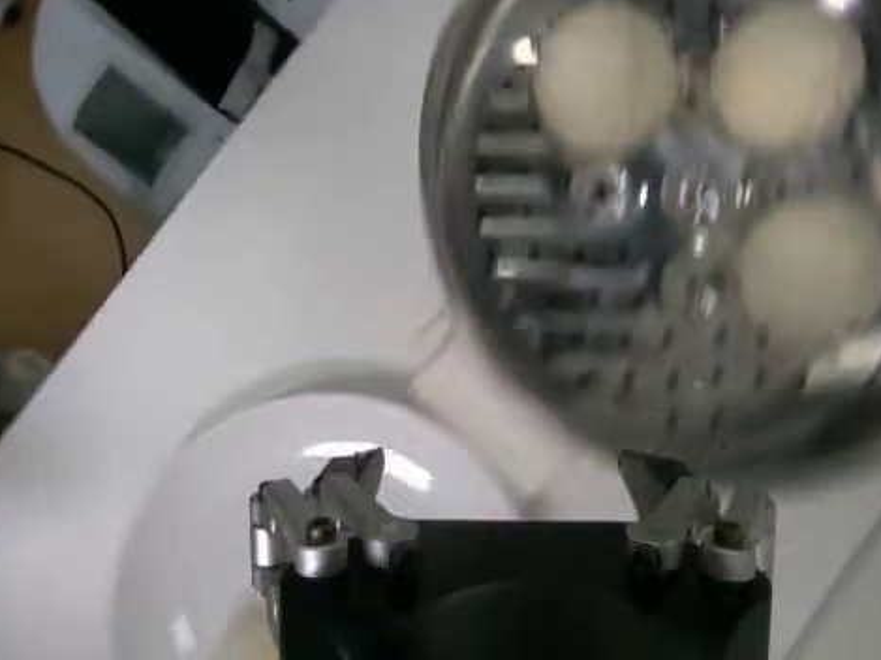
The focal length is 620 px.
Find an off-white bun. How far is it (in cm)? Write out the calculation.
Position in the image: (607, 87)
Edges: (556, 137), (652, 19)
Apparent span = √((652 − 556)² + (137 − 19)²) = 152 px
Real span ≈ 7.5 cm
Depth = focal length × real span ÷ apparent span = 620 × 7.5 ÷ 152 = 30.6 cm
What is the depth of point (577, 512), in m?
0.49
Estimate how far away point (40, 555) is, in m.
0.47
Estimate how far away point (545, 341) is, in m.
0.34
